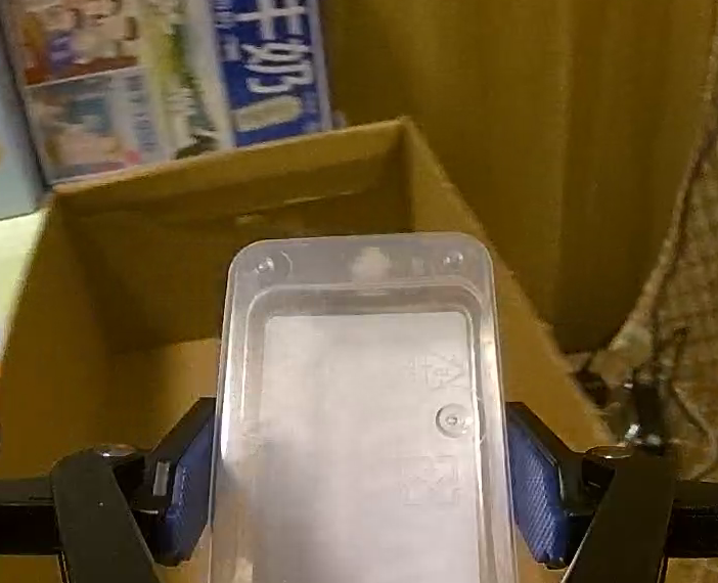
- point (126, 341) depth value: 477mm.
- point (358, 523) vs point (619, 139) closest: Point (358, 523).
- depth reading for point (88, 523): 79mm.
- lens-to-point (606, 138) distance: 858mm.
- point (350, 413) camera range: 130mm.
